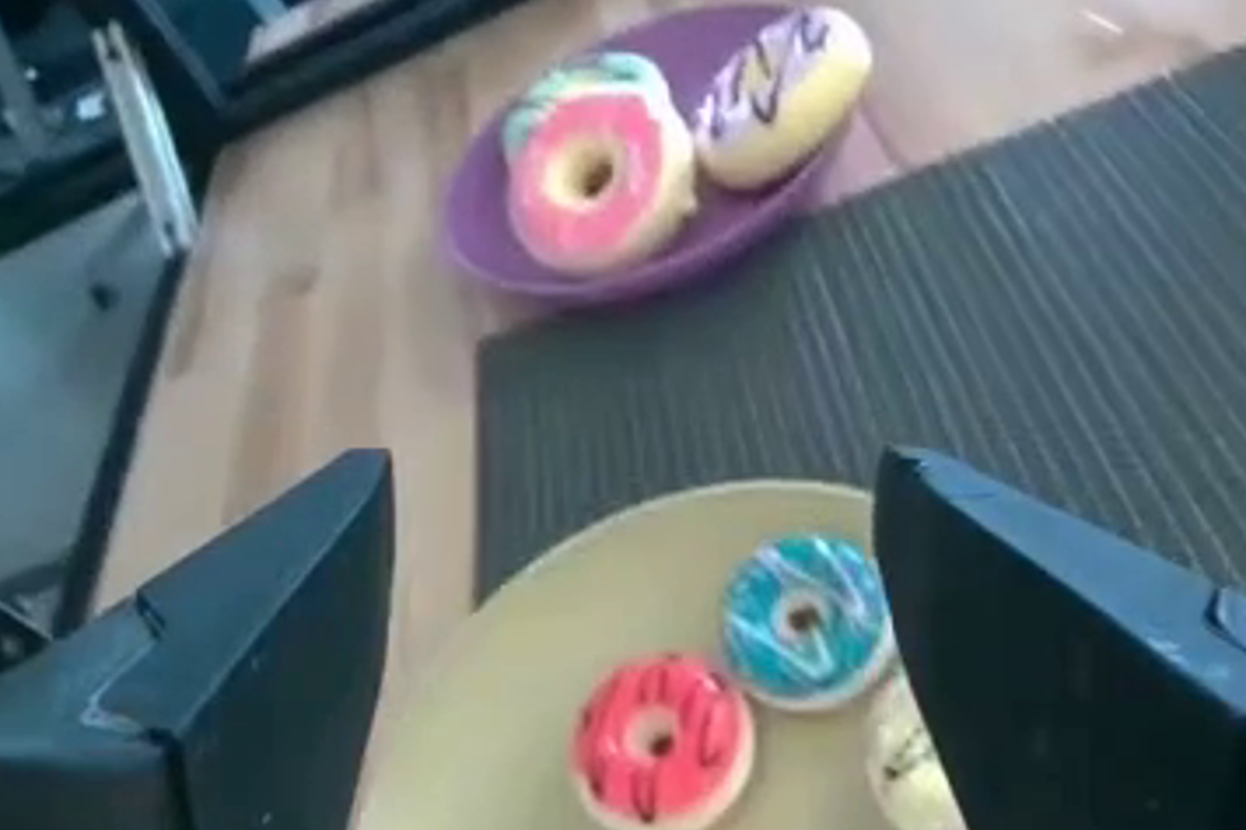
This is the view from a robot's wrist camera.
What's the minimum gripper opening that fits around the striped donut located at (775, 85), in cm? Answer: Best guess: 8.1 cm.
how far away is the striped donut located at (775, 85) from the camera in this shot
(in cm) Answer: Maybe 43.8 cm.
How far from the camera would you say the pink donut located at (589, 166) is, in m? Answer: Around 0.479 m.
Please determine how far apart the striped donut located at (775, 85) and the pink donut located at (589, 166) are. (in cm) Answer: About 8.5 cm.
